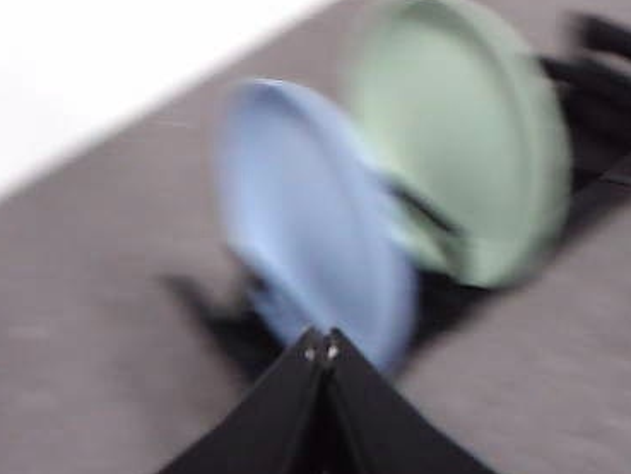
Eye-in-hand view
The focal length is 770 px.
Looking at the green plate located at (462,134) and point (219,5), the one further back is point (219,5).
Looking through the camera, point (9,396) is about 601 mm away.
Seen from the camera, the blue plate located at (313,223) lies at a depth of 519 mm.
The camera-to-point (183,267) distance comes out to 650 mm.
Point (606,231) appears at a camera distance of 563 mm.
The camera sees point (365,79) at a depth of 573 mm.
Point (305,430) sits 105 mm from the camera.
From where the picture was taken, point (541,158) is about 461 mm away.
